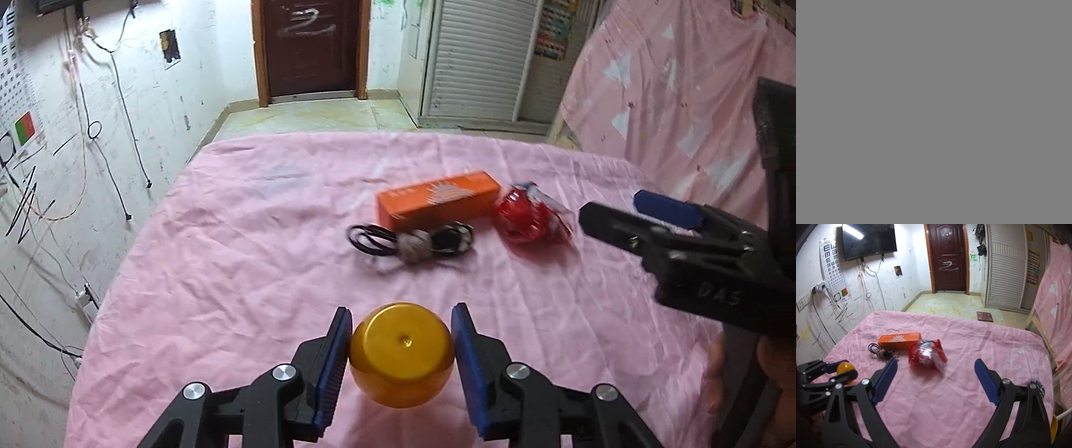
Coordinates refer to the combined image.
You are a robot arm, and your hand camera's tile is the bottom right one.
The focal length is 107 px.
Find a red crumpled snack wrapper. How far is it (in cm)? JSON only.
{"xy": [926, 355], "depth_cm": 15.9}
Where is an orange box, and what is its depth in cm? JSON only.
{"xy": [899, 340], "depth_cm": 20.0}
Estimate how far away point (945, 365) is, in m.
0.172
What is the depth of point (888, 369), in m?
0.087
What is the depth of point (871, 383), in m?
0.065
